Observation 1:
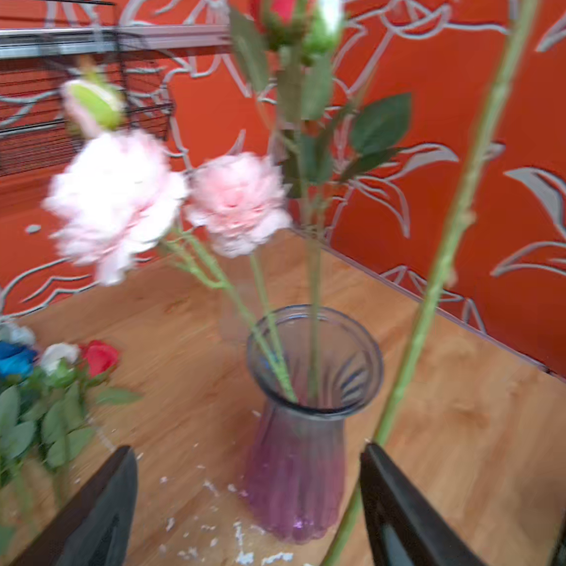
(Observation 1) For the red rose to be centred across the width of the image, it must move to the right.
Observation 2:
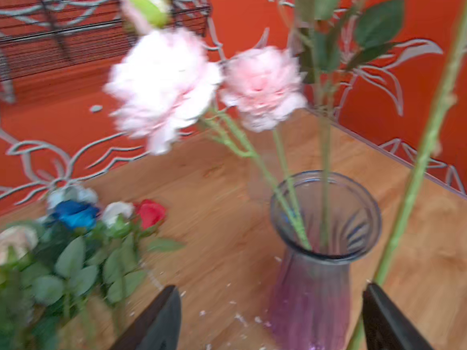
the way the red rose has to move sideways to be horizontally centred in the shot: right.
